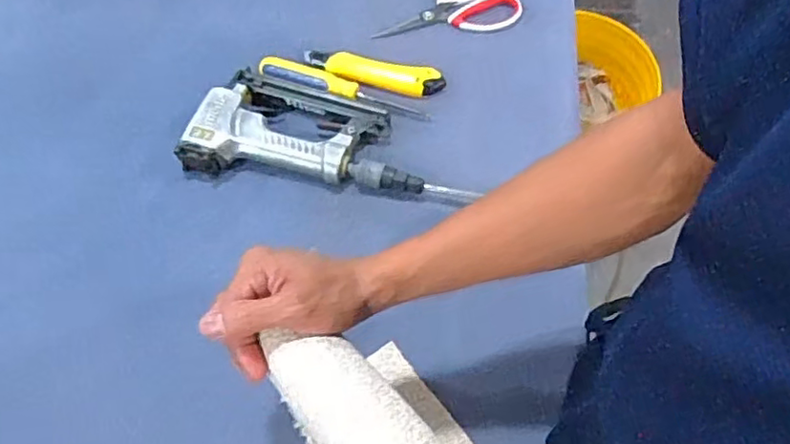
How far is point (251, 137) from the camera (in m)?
0.673
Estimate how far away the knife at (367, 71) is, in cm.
74.2
